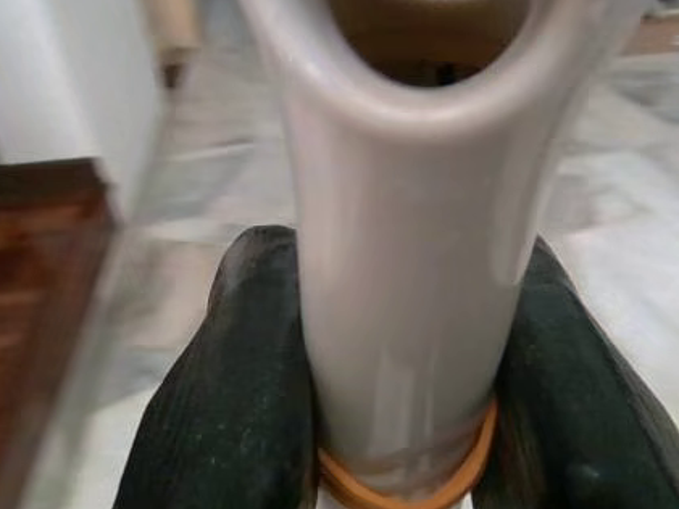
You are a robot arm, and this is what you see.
Which of the spot at pixel x=274, y=360 and the spot at pixel x=23, y=384 is at the greater distance from the camera?
spot at pixel x=23, y=384
What's the camera's distance to the spot at pixel x=391, y=495, in inches? Digits only.
2.8
From where this photo was taken, how far away is the spot at pixel x=466, y=417, in inches? Digits only.
2.6
Can you tell how far the spot at pixel x=7, y=437 is from the camera, in inches? Digits only.
31.9
What's the depth to the spot at pixel x=374, y=424, in inches? Digits only.
2.6
depth of the spot at pixel x=278, y=408
(in inches) Digits only.
2.4
